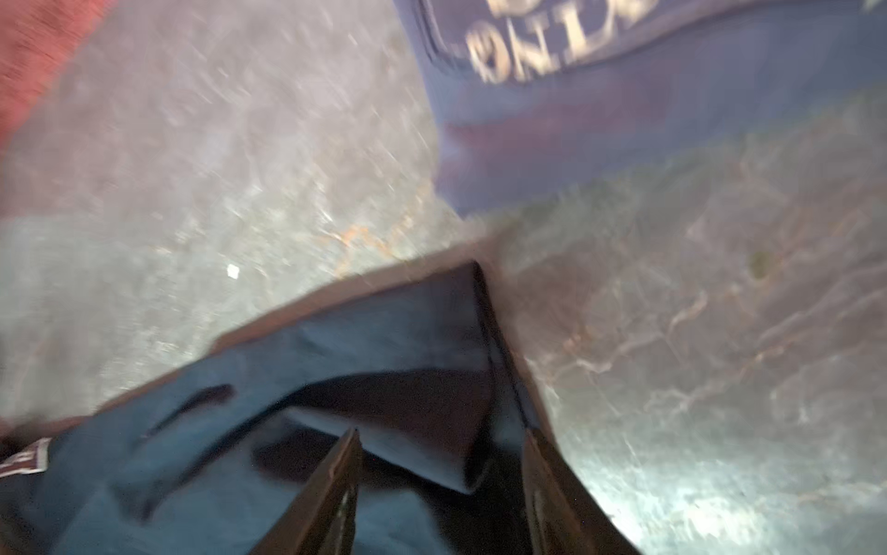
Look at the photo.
<question>If you want to line up with the navy cloth located at (180, 472), is it a left or a right move? Tell me briefly.</question>
<answer>For the navy cloth located at (180, 472), it's left.</answer>
<question>How far past the fingertips, in the pointing direction, is the navy cloth located at (180, 472) (millimetres)? Tell me briefly.</question>
<answer>Estimated 47 mm.</answer>
<question>How far above or below the gripper's pointing line does the navy cloth located at (180, 472) sit in the in-hand camera (millimetres)? Tell me briefly.</question>
<answer>Move 84 mm down.</answer>
